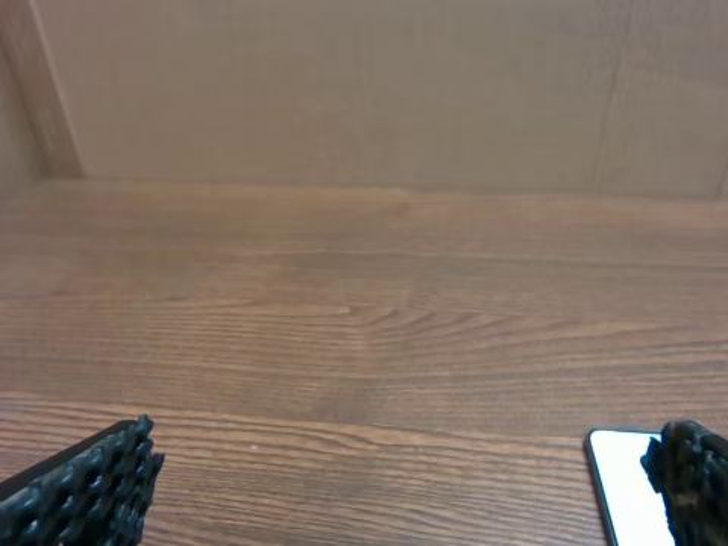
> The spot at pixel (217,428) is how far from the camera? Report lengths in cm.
The spot at pixel (217,428) sits about 31.5 centimeters away.
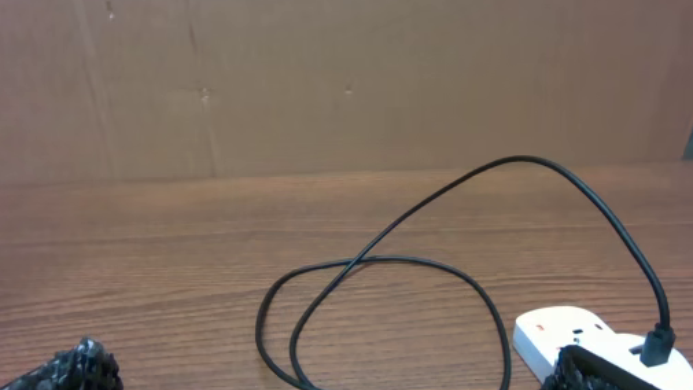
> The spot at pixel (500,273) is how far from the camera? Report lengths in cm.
The spot at pixel (500,273) sits about 42.2 centimeters away.
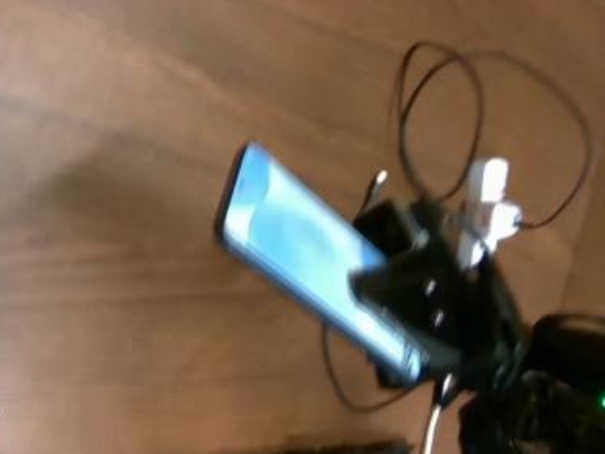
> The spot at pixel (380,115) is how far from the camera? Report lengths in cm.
The spot at pixel (380,115) sits about 60.0 centimeters away.
